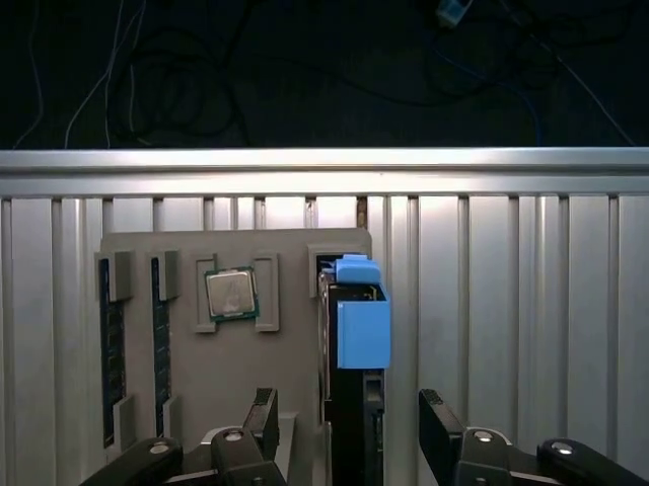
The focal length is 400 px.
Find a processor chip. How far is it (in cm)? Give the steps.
Pixel: (231, 295)
Opposite edges: (228, 270), (234, 319)
Span in the image = √((234 − 228)² + (319 − 270)²) = 49 px
True span ≈ 3.7 cm
Distance = focal length × true span ÷ span in the image = 400 × 3.7 ÷ 49 = 30.2 cm
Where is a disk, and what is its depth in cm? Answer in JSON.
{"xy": [363, 330], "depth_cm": 15.4}
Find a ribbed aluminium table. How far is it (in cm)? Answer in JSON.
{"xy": [527, 305], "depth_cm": 31.6}
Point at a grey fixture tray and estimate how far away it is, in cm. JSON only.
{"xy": [295, 252], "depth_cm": 30.5}
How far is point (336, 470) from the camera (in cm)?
15.8
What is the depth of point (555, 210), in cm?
31.4
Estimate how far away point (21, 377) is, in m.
0.312
